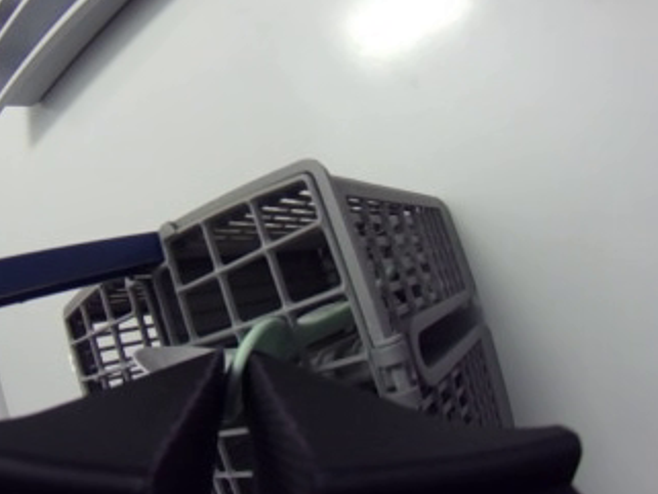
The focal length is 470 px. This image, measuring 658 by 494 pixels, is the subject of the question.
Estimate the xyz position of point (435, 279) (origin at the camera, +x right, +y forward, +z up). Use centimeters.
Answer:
(3.7, 15.8, -1.1)

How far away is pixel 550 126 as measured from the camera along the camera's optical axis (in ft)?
0.628

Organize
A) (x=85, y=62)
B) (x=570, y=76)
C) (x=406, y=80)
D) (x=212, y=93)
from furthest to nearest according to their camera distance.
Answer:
(x=85, y=62), (x=212, y=93), (x=406, y=80), (x=570, y=76)

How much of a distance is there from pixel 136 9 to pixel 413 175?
0.280m

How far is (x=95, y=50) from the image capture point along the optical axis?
0.365m

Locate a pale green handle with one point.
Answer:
[277,341]

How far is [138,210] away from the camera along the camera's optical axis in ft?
1.104

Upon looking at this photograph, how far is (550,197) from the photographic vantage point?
19.4 centimetres

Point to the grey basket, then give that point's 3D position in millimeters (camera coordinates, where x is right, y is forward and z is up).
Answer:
(406,244), at (25, 147, 1)

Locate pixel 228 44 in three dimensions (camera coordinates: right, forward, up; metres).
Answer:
(-0.062, 0.282, 0.135)

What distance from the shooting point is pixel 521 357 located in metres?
0.203

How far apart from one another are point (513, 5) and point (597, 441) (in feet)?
0.682

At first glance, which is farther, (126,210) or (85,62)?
(85,62)

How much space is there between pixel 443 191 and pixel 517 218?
0.038m

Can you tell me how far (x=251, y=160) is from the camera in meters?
0.277

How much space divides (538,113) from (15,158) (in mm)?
549

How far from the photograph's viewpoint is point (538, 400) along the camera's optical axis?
19.9 cm

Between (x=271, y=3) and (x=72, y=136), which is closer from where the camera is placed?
(x=271, y=3)

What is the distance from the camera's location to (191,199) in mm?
305
